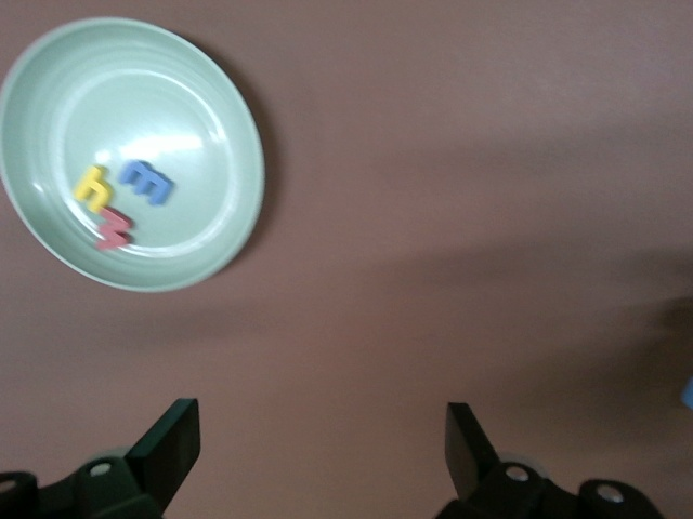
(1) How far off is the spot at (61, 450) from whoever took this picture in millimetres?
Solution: 414 mm
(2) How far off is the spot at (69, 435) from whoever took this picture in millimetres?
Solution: 409 mm
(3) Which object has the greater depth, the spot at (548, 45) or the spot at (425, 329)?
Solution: the spot at (425, 329)
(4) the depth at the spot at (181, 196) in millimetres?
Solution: 341 mm
